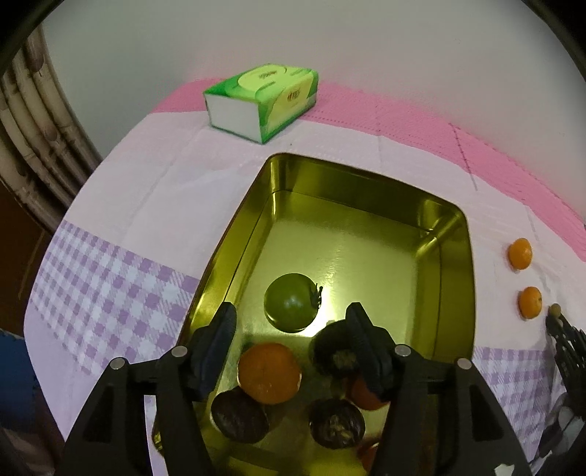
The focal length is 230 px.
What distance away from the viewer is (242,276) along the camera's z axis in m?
0.172

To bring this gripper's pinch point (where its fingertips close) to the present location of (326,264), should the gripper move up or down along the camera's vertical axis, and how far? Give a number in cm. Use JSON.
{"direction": "up", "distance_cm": 2.2}

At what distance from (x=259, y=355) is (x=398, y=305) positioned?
11.4 cm

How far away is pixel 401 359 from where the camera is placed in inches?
2.73

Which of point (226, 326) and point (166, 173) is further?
point (166, 173)

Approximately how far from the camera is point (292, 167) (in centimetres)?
17.9

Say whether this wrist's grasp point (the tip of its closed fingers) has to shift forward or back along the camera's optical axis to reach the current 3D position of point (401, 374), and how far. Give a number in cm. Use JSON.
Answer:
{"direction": "back", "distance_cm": 6.7}

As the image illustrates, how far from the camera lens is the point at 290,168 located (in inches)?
7.10

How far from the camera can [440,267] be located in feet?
0.581

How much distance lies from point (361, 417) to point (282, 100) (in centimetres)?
30.9

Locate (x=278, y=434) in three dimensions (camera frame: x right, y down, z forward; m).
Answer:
(-0.009, 0.131, 0.119)

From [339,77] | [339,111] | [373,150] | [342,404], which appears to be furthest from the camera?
[339,77]

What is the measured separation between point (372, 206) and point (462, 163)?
0.217m

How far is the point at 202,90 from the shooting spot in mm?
340

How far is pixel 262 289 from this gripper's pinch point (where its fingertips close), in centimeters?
4.4

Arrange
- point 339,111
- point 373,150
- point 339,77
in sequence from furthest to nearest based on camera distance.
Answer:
1. point 339,77
2. point 339,111
3. point 373,150

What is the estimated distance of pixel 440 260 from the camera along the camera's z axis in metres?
0.179

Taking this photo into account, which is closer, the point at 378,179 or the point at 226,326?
the point at 226,326

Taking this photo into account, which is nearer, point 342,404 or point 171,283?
point 342,404

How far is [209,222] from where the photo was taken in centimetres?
19.7

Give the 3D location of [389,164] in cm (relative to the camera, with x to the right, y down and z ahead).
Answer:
(11.7, -10.0, 23.9)

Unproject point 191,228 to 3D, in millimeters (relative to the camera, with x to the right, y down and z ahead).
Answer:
(-92, -18, 194)

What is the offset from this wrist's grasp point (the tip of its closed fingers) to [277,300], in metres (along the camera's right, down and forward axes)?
(-0.008, -0.003, 0.006)

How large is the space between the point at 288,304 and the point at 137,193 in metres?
0.221

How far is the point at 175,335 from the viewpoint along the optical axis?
15.0 cm

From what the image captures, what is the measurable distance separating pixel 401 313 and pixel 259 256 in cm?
12.4

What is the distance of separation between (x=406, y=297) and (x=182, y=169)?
267 millimetres
